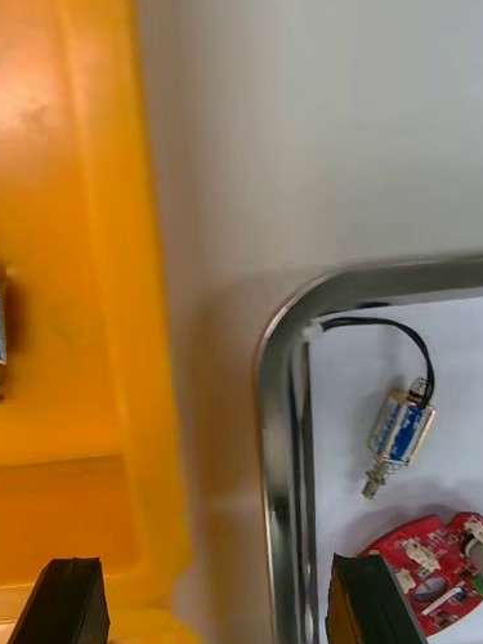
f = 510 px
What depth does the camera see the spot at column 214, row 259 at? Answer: 7.9 in
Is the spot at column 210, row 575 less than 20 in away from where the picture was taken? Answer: yes
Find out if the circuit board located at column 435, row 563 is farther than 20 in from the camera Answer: no
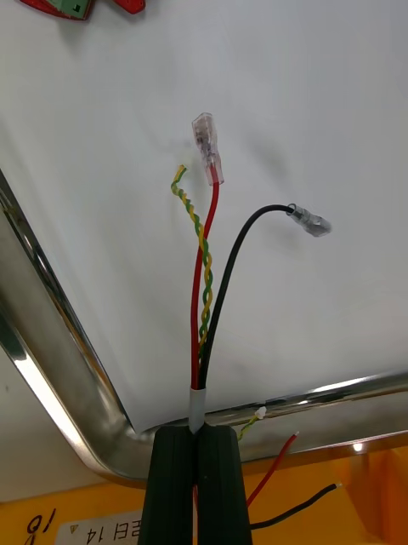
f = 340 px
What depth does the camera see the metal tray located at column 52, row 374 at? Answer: 6.2 in
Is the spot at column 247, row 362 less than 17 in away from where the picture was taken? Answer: yes
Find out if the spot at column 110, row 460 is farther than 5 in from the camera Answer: yes
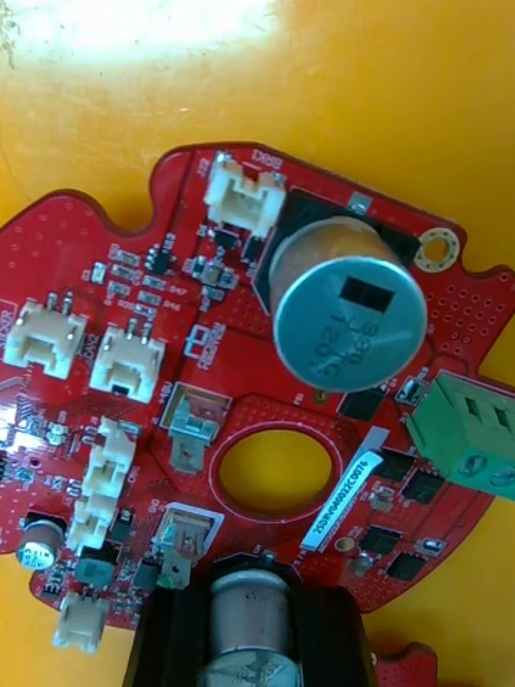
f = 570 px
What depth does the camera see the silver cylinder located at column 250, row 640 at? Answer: 3.4 in
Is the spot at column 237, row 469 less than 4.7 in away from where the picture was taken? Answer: yes
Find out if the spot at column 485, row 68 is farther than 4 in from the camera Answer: no
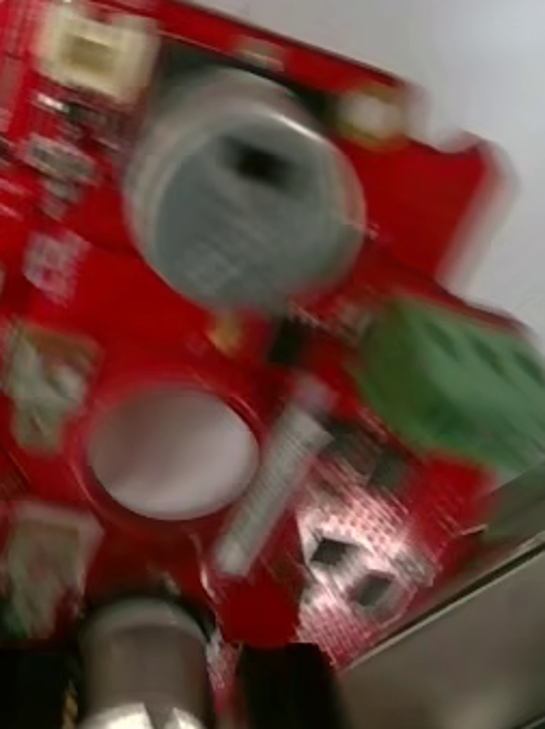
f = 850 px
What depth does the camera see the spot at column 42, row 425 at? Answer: 3.7 in
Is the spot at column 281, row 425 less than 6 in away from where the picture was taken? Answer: yes
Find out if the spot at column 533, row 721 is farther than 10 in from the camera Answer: no
